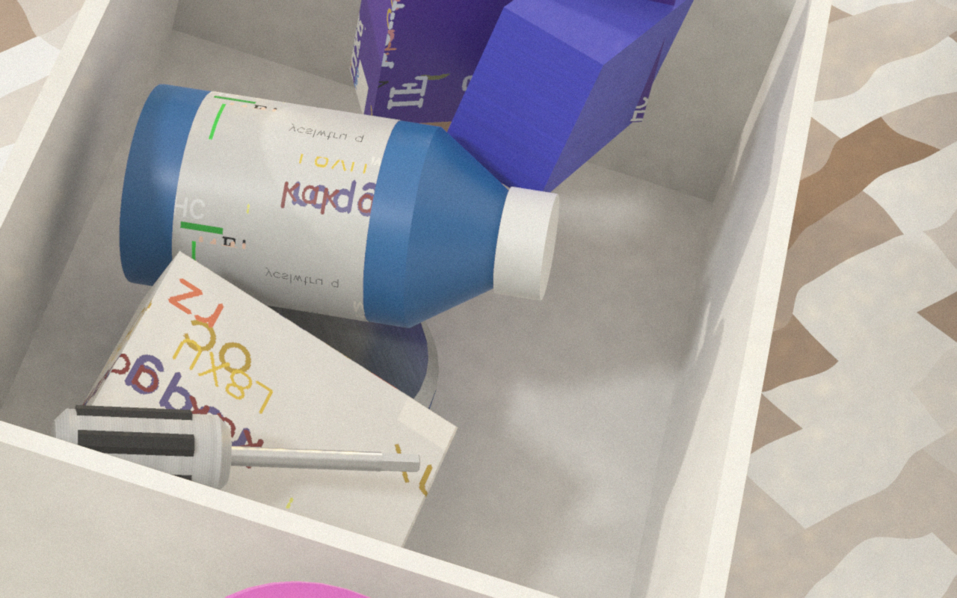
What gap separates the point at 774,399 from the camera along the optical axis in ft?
3.01

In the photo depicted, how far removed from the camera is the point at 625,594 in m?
0.84

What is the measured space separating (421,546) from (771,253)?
138 mm

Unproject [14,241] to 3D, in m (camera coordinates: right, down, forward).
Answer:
(-0.120, -0.015, 0.755)

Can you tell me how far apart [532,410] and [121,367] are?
170 mm

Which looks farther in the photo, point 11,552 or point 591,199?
point 591,199

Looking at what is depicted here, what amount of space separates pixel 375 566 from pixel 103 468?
6.7 cm

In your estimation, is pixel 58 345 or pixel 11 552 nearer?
pixel 11 552

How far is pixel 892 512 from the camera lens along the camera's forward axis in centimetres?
89.7

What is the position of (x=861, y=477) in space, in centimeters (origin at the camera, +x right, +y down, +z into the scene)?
(11.8, 5.5, 90.4)

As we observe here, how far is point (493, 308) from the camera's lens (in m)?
0.91

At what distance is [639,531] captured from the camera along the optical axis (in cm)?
86.2

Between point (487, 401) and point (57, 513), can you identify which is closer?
point (57, 513)

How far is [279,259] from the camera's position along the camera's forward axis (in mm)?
798

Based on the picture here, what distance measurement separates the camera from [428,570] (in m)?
0.68

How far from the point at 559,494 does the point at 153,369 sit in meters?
0.16

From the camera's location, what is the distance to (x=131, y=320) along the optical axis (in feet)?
2.60
